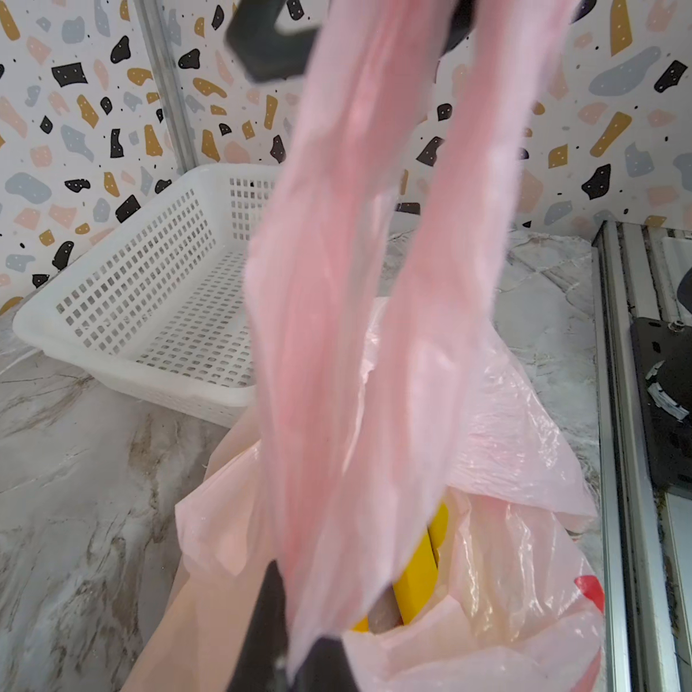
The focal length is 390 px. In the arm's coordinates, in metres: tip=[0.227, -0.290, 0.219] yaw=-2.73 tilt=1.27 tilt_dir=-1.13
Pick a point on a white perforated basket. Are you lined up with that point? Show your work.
White perforated basket: pixel (139, 315)
Spot straight below the gripper: below the image
Offset right in the image: about -0.196 m
Offset up in the image: about 0.325 m
Image right, in the arm's axes = (cos(yaw), sin(yaw)) = (cos(-2.73), sin(-2.73)) = (-0.916, -0.400)
Image up, in the arm's axes = (-sin(yaw), cos(yaw)) = (0.400, -0.916)
Move = offset right * image right + offset up * image up = -0.196 * (-0.916, -0.400) + 0.325 * (0.400, -0.916) = (0.310, -0.219) m
Goal = tip + move = (0.227, -0.290) + (0.310, -0.219) = (0.537, -0.509) m
Distance to move = sqrt(0.310^2 + (-0.219)^2) = 0.380 m
Lined up (within 0.02 m)? 0.380 >= 0.02, so no
